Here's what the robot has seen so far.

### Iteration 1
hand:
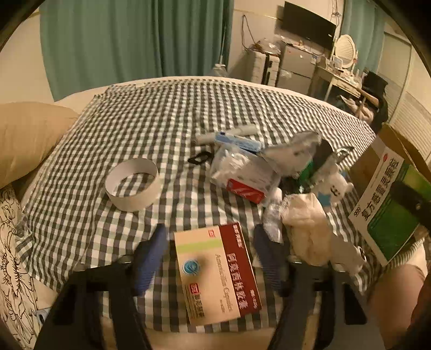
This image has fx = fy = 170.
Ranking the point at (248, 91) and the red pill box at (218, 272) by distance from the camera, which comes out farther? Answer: The point at (248, 91)
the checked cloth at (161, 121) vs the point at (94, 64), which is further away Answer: The point at (94, 64)
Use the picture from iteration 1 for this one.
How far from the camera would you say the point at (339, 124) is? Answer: Around 15.6 inches

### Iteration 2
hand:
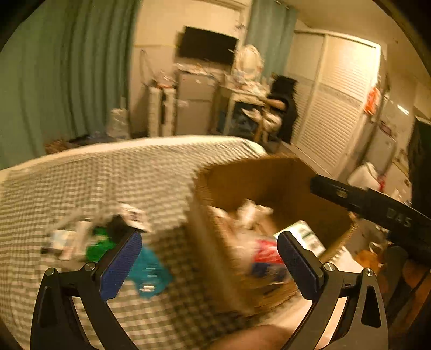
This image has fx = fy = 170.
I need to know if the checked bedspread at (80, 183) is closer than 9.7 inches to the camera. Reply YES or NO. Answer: NO
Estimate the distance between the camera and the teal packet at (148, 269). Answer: Around 10.2 inches
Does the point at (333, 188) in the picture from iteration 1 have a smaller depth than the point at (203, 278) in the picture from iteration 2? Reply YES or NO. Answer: YES
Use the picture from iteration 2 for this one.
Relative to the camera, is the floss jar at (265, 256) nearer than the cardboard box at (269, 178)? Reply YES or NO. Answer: YES
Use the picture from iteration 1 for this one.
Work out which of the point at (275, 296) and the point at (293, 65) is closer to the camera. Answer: The point at (275, 296)
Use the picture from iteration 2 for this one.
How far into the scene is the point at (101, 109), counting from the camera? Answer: Around 62.5 inches
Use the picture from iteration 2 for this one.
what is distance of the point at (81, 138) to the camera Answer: Around 62.9 inches
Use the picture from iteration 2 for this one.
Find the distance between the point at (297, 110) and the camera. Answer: Around 78.9 inches
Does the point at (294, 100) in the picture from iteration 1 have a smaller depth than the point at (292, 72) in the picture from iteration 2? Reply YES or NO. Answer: YES
